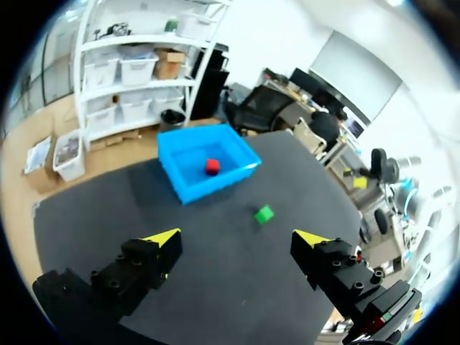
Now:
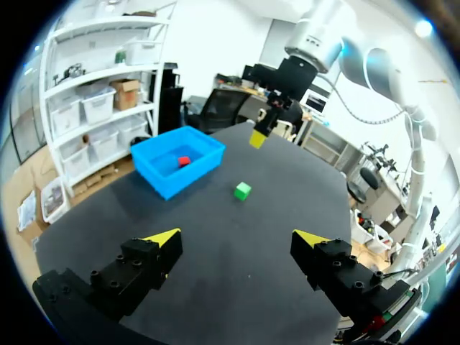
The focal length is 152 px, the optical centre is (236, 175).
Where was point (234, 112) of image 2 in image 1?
[274, 113]
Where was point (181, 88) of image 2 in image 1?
[226, 73]
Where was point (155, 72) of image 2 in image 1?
[204, 50]
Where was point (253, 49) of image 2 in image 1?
[307, 54]
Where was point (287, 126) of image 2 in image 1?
[321, 143]
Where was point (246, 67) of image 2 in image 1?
[297, 69]
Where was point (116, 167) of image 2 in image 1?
[140, 133]
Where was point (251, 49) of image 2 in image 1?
[305, 54]
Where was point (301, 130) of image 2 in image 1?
[332, 150]
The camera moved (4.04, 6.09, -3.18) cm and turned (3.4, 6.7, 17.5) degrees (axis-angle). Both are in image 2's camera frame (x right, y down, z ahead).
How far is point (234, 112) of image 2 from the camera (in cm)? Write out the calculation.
In image 1: (274, 113)
Lens distortion: too large to triangulate
Estimated depth ≈ 146.4 cm
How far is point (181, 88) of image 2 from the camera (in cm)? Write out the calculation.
In image 1: (226, 73)
Lens distortion: too large to triangulate
Estimated depth ≈ 148.0 cm
